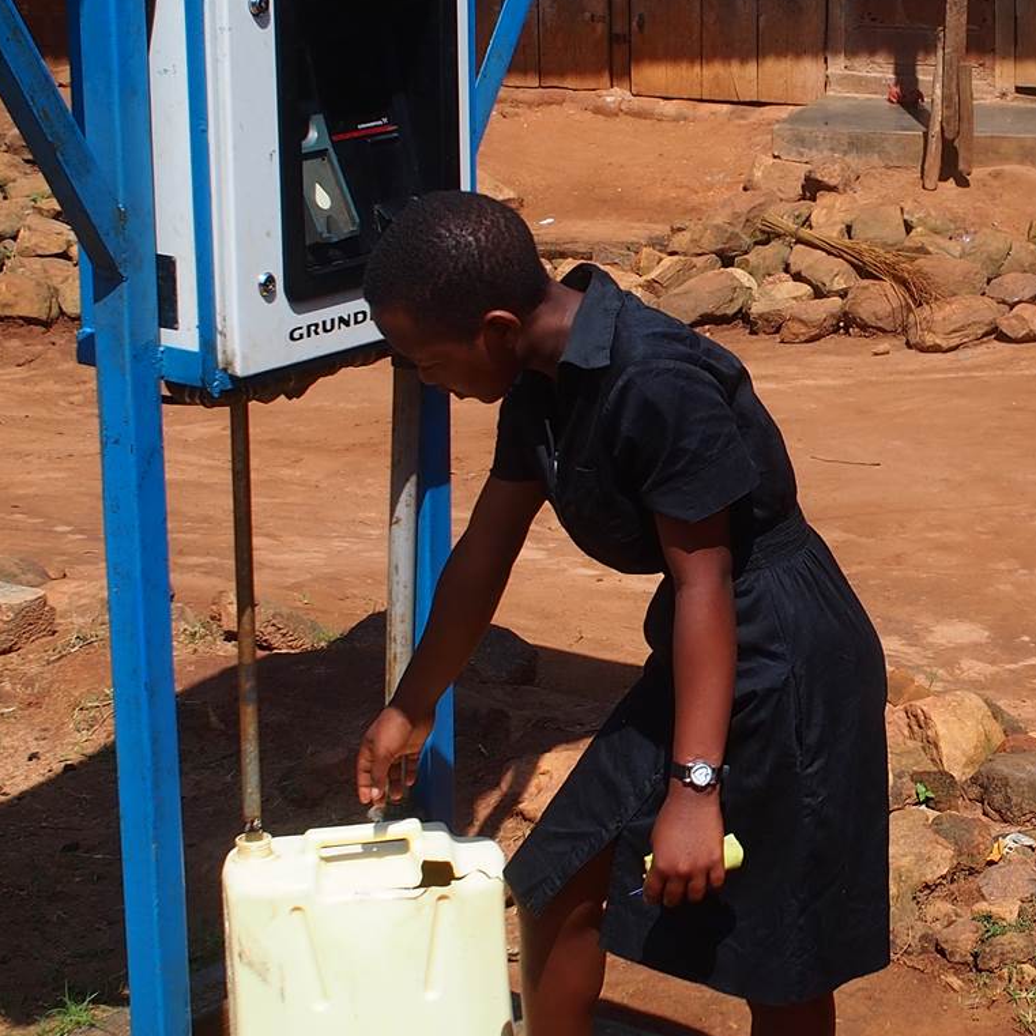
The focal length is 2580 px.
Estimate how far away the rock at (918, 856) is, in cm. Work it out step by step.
Endpoints: (911, 806), (911, 896)
Actual size ≈ 17.4 cm
Size in the image = 896 - 806 = 90 px
Distance = focal length * actual size / size in the image = 2580 * 17.4 / 90 = 498.8 cm
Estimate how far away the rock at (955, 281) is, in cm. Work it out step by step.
Endpoints: (919, 282), (986, 270)
Actual size ≈ 27.0 cm
Size in the image = sqrt((986 - 919)^2 + (282 - 270)^2) = 68 px
Distance = focal length * actual size / size in the image = 2580 * 27.0 / 68 = 1024.4 cm
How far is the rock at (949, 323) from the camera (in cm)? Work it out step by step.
Endpoints: (904, 333), (1006, 310)
Actual size ≈ 39.7 cm
Size in the image = sqrt((1006 - 904)^2 + (333 - 310)^2) = 105 px
Distance = focal length * actual size / size in the image = 2580 * 39.7 / 105 = 975.5 cm
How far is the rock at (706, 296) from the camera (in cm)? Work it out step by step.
Endpoints: (660, 309), (755, 281)
Actual size ≈ 39.0 cm
Size in the image = sqrt((755 - 660)^2 + (309 - 281)^2) = 99 px
Distance = focal length * actual size / size in the image = 2580 * 39.0 / 99 = 1016.4 cm
